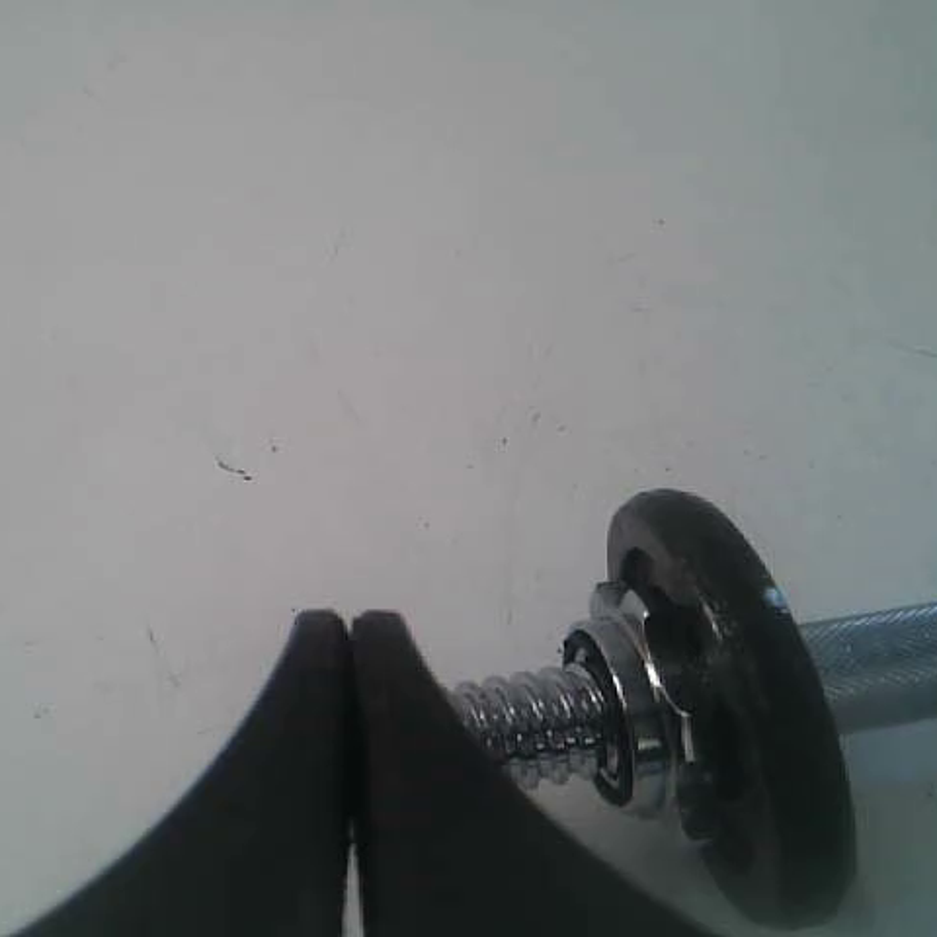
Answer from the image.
To bring the jaws onto the black disc at pixel 738,713 vertically in the wrist view, the gripper should travel 3.7 centimeters down.
Ignoring sideways offset, the chrome dumbbell bar at pixel 535,713 is ahead of the fingertips along the tool axis by 6.4 centimeters.
To aim the arm at the chrome dumbbell bar at pixel 535,713, jog it 4.0 centimeters to the right and 5.3 centimeters down.
To grasp the black disc at pixel 738,713, the jaws have to slide right.
Measured from the camera, the black disc at pixel 738,713 is 17.3 centimeters away.
